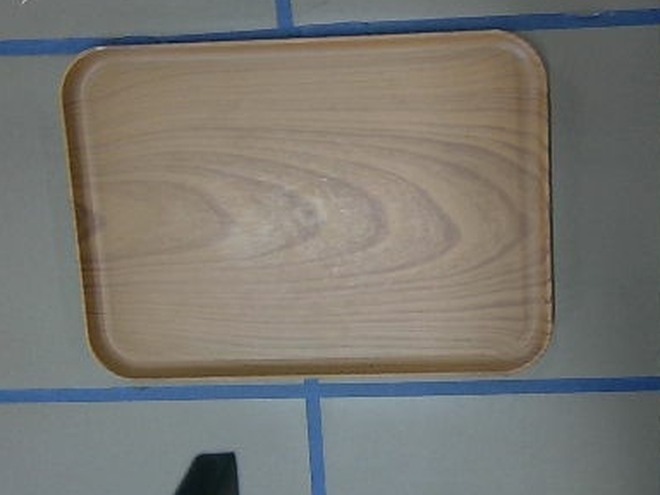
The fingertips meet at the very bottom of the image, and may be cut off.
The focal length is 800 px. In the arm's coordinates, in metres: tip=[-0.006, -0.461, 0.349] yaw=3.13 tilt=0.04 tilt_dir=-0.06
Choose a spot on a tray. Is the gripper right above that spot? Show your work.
Tray: pixel (299, 207)
Spot straight below the gripper: (461, 211)
Error right in the picture ~ -0.106 m
Error up in the picture ~ 0.005 m
Picture right, in the arm's axes = (cos(yaw), sin(yaw)) = (cos(3.13), sin(3.13)) = (-1.000, 0.012)
Picture up, in the arm's axes = (-sin(yaw), cos(yaw)) = (-0.012, -1.000)
Move = error right * picture right + error up * picture up = -0.106 * (-1.000, 0.012) + 0.005 * (-0.012, -1.000) = (0.106, -0.006) m
New position = tip + move = (-0.006, -0.461) + (0.106, -0.006) = (0.100, -0.467) m
Distance to move = sqrt(0.106**2 + (-0.006)**2) = 0.106 m
Lined up (within 0.02 m)? 0.106 >= 0.02, so no
